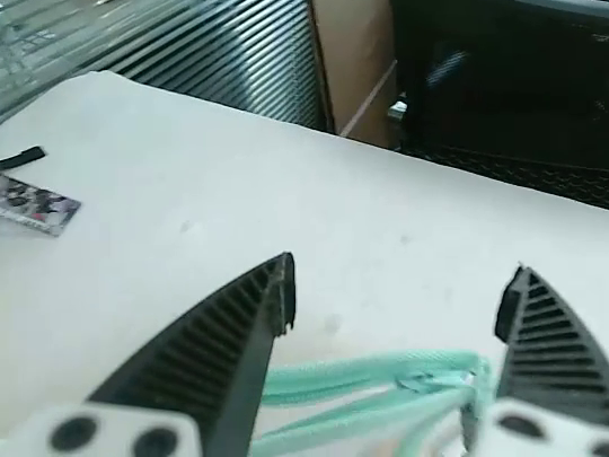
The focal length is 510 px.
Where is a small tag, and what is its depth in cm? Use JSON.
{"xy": [36, 208], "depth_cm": 54.7}
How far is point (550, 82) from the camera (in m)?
0.603
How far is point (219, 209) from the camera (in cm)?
56.4
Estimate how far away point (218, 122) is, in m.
0.686
